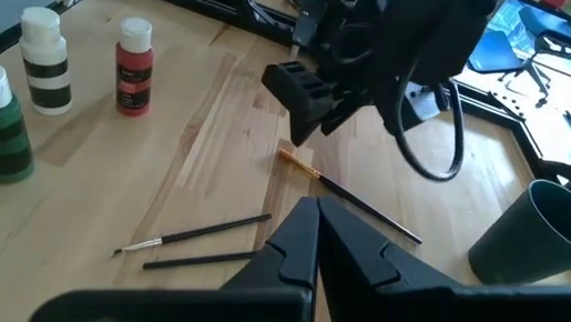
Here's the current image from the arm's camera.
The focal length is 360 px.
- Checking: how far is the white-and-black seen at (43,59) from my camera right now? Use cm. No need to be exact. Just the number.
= 30
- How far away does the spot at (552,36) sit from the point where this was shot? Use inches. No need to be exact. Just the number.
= 106
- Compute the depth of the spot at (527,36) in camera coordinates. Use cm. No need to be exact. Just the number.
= 293
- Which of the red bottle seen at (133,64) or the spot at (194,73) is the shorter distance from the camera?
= red bottle seen at (133,64)
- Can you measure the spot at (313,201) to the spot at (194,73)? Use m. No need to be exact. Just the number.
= 0.40
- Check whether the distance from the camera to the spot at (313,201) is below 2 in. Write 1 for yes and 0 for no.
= 0
